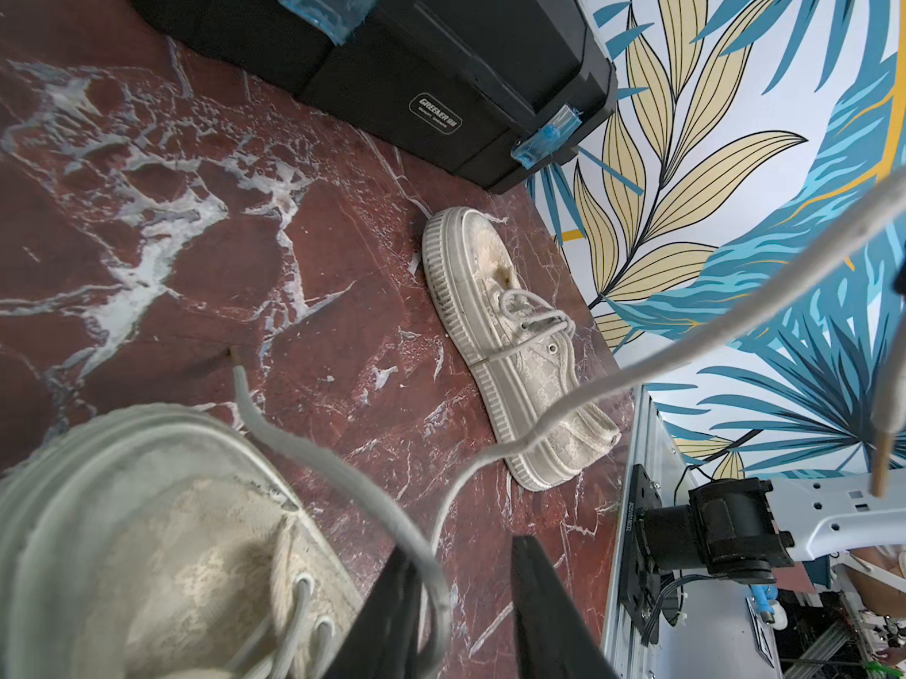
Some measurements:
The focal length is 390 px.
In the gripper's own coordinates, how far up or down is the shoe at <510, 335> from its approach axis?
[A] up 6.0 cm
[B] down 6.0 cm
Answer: B
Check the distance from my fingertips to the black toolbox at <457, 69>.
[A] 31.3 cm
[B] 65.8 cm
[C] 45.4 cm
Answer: A
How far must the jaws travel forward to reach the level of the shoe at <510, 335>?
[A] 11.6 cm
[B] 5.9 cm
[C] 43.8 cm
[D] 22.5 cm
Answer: D
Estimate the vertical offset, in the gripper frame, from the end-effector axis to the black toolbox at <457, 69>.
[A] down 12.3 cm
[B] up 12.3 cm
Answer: B
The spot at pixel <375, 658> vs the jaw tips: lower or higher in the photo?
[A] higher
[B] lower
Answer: B
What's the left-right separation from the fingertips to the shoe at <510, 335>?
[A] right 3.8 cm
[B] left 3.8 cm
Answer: A
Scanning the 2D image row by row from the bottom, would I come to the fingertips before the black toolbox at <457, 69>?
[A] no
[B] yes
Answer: B
